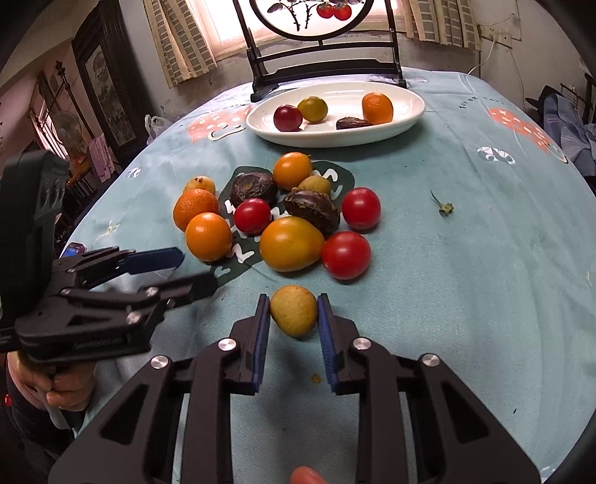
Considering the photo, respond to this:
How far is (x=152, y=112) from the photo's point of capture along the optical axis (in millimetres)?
1211

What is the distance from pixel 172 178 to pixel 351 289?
0.972 ft

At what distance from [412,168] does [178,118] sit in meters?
1.645

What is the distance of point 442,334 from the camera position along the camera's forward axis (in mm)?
101

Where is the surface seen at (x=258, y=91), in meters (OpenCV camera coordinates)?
(-0.090, -0.370, 0.463)

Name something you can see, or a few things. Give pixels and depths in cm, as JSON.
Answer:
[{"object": "small yellow fruit", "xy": [293, 311], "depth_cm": 11.2}]

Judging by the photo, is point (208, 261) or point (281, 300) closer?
point (281, 300)

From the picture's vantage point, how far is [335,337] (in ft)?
0.280

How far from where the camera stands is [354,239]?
0.132 meters

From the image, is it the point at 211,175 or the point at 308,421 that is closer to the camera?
the point at 308,421

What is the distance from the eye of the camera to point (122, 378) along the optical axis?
119mm

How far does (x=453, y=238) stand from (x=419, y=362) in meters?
0.110

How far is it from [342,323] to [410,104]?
12.63 inches

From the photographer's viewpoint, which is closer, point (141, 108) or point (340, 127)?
point (340, 127)

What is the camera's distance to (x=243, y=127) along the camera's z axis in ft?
1.194

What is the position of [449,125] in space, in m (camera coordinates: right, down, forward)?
(0.204, -0.156, 0.223)

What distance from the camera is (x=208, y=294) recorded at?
0.142m

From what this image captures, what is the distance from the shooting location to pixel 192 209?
181 millimetres
